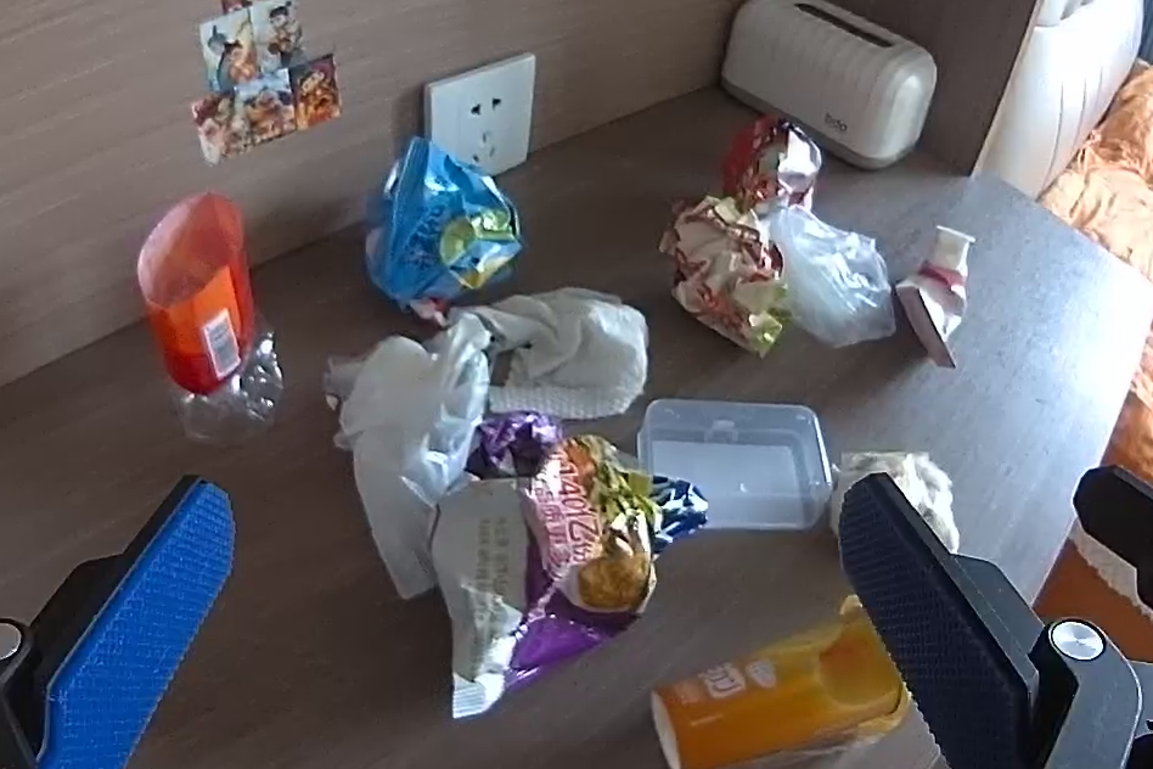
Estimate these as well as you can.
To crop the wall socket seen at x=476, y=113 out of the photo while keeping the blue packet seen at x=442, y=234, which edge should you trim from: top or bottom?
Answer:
top
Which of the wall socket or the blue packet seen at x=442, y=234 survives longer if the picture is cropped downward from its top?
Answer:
the blue packet
